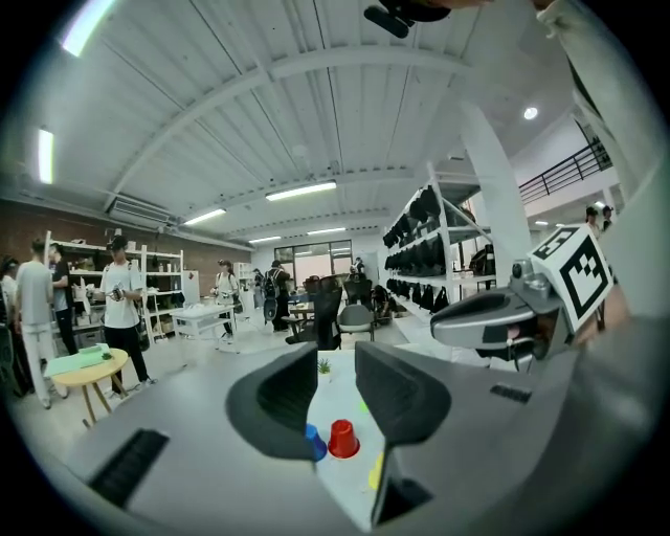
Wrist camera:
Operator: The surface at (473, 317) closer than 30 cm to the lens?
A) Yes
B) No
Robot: A
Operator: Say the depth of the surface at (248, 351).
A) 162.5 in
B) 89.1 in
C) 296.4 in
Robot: B
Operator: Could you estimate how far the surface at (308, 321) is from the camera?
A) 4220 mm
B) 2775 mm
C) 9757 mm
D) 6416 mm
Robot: B
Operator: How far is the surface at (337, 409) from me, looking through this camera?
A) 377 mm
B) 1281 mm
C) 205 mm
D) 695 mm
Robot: A
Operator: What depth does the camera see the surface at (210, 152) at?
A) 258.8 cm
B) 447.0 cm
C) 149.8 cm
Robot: C
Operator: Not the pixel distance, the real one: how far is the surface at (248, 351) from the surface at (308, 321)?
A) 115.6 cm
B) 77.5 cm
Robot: A
